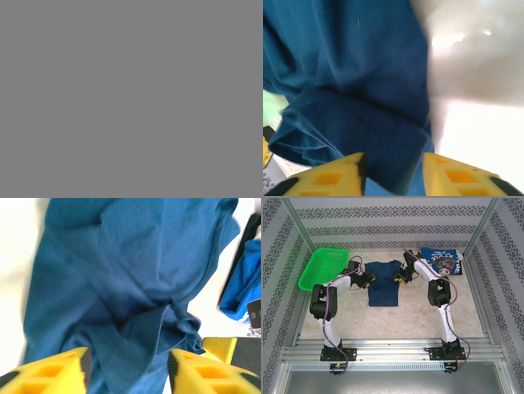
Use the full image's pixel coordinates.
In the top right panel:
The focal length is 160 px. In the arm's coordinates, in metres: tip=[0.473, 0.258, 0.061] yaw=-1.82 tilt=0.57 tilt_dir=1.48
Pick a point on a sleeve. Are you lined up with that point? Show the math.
Sleeve: at (385, 139)
Spot straight below the gripper: (406, 144)
Offset right in the image ≈ -0.014 m
Offset up in the image ≈ 0.001 m
Image right, in the arm's axes = (cos(yaw), sin(yaw)) = (cos(-1.82), sin(-1.82)) = (-0.247, -0.969)
Image up, in the arm's axes = (-sin(yaw), cos(yaw)) = (0.969, -0.247)
Move = offset right * image right + offset up * image up = -0.014 * (-0.247, -0.969) + 0.001 * (0.969, -0.247) = (0.004, 0.013) m
New position = tip + move = (0.473, 0.258) + (0.004, 0.013) = (0.477, 0.271) m
Distance to move = sqrt(0.004^2 + 0.013^2) = 0.014 m
Lined up (within 0.02 m)? 0.014 < 0.02, so yes
